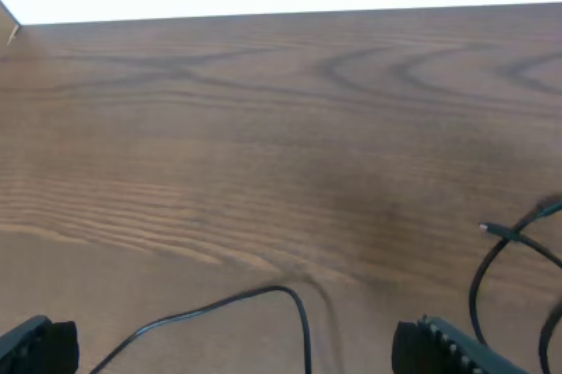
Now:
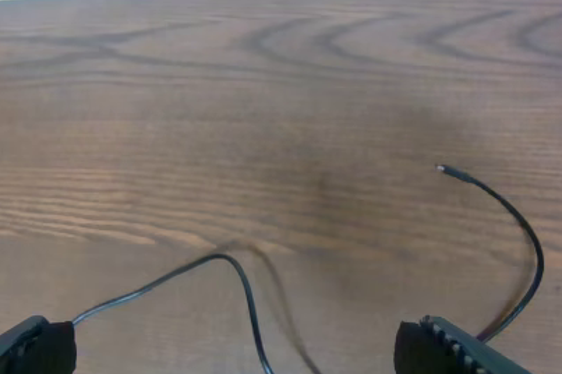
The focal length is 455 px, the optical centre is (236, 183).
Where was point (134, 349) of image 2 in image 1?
[194, 366]
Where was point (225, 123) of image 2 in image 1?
[294, 148]
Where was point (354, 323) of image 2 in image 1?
hidden
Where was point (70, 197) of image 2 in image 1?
[141, 211]
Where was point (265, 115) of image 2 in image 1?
[336, 142]
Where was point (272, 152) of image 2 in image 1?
[341, 180]
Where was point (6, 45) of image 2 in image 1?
[90, 64]
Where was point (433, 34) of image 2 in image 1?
[516, 67]
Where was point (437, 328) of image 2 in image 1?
on the gripper
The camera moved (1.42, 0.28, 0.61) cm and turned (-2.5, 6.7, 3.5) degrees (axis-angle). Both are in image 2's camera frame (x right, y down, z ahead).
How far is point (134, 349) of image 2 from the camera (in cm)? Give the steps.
Match in image 1: (194, 366)
Lens distortion: small
With the camera's turn undone = (194, 366) rotated by (2.5, -6.7, -3.5) degrees = (151, 350)
Disparity in x = 151 − 134 = 17 px
Pixels from centre = 151 − 236 = -85 px
Depth = (focal length × move right − pixels from centre × move ahead) ÷ disparity = (455 × 1.42 − (-85) × 0.61) ÷ 17 = (646.1 − (-51.85)) ÷ 17 = 697.95 ÷ 17 = 41.1 cm
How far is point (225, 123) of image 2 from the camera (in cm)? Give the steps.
Match in image 1: (294, 148)
Lens distortion: small
With the camera's turn undone = (294, 148) rotated by (2.5, -6.7, -3.5) degrees = (238, 126)
Disparity in x = 238 − 225 = 13 px
Pixels from centre = 238 − 236 = 2 px
Depth = (focal length × move right − pixels from centre × move ahead) ÷ disparity = (455 × 1.42 − 2 × 0.61) ÷ 13 = (646.1 − 1.22) ÷ 13 = 644.88 ÷ 13 = 49.6 cm
